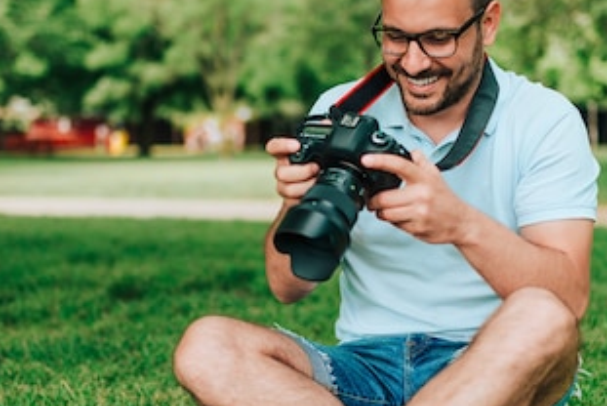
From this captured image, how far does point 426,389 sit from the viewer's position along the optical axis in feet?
7.45

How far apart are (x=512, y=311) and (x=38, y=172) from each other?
20.9m

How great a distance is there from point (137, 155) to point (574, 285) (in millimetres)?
33615

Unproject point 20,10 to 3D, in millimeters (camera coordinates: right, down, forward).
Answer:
(-8466, -5750, 30924)

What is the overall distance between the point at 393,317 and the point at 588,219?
0.58m

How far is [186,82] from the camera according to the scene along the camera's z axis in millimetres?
36252

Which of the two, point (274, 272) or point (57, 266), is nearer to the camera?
point (274, 272)

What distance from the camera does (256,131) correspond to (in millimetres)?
40306

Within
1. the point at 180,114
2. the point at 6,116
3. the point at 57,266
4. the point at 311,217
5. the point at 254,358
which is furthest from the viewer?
the point at 6,116

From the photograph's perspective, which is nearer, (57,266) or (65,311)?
(65,311)

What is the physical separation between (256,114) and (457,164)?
3496 centimetres

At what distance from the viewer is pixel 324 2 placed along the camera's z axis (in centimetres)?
3105

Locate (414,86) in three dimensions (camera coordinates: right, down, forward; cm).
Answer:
(28, -29, 259)

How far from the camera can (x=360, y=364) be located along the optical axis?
2.70 metres

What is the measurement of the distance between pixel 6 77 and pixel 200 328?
34.5 meters

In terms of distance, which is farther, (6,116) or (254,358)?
(6,116)

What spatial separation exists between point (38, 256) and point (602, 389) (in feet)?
15.8

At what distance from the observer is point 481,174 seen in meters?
2.64

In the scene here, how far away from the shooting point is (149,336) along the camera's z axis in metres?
4.75

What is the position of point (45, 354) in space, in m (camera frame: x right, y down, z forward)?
(-1.12, 0.66, 4.48)

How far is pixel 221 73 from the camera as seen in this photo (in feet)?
109

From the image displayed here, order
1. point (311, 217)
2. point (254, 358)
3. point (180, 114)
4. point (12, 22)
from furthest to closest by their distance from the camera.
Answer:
point (180, 114) > point (12, 22) > point (254, 358) > point (311, 217)

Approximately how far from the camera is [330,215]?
2136mm
